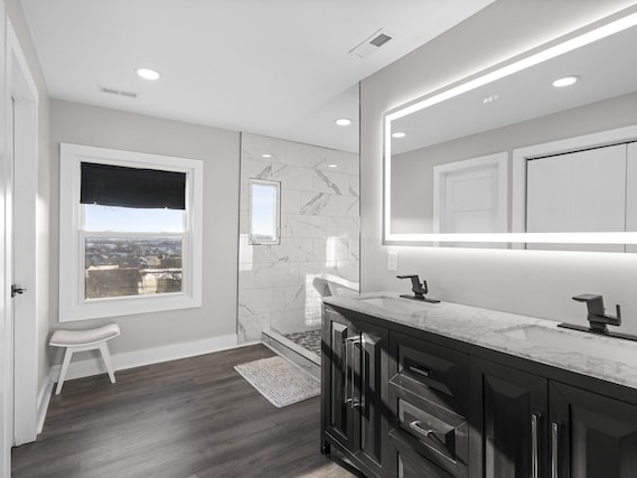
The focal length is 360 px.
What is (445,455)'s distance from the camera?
1459mm

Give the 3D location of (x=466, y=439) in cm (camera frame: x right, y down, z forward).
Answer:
(56, 76, 137)

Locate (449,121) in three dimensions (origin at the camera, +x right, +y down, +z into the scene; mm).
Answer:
(766, -688, 2121)

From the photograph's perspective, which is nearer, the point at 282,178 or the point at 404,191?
the point at 404,191

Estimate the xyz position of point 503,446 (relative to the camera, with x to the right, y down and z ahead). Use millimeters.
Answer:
(635, 712, 1248)

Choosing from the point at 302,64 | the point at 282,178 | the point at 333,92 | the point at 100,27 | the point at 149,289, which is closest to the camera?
the point at 100,27

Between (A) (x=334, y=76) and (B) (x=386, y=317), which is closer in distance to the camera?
(B) (x=386, y=317)

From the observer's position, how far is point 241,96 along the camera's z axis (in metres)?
3.10

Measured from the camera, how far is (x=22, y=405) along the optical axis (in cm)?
224

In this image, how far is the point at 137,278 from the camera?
3.63 metres

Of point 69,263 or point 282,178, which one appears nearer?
point 69,263

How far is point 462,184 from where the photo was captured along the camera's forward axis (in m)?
2.07

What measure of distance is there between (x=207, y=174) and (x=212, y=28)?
1946mm

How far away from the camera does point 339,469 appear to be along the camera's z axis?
2.04m

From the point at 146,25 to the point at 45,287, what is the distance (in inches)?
84.6

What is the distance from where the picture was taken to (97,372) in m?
3.34

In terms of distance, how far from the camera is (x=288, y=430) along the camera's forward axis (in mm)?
2418

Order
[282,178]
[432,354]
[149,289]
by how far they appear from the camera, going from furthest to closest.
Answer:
[282,178] > [149,289] > [432,354]

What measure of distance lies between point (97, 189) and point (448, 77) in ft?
10.4

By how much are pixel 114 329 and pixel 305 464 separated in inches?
82.3

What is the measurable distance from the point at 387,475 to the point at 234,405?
1.42 m

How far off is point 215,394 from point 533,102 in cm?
292

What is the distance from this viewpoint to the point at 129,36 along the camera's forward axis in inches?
86.3
